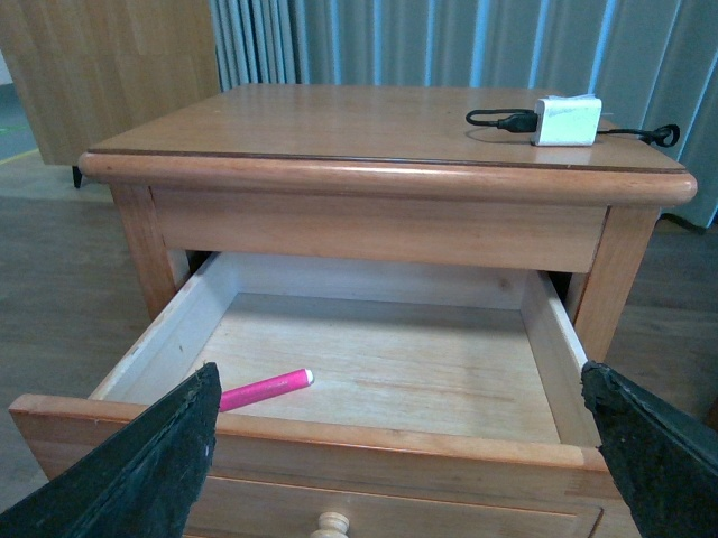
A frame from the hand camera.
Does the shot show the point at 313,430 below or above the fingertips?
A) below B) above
A
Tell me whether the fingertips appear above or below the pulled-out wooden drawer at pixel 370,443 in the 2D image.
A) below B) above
B
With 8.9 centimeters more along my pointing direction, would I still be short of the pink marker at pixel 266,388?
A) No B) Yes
B
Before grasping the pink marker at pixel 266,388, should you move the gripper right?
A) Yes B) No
B
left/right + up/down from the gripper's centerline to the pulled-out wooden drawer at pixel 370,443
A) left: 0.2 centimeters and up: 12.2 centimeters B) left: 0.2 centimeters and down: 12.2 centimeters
B
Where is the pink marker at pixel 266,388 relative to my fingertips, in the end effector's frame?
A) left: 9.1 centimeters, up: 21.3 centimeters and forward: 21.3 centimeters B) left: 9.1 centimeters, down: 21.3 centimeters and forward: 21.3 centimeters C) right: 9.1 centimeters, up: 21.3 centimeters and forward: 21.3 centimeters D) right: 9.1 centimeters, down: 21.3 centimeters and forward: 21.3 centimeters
B
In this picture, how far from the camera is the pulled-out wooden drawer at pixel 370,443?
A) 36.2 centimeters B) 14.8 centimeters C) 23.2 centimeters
C
